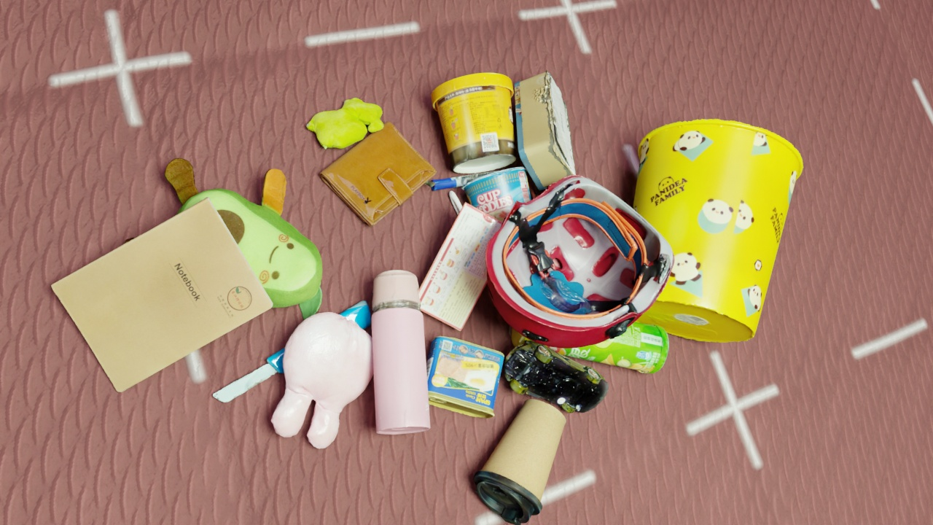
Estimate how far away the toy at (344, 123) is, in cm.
93.8
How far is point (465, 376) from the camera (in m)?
0.849
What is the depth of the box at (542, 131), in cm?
96.3
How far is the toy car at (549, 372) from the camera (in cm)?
90.3
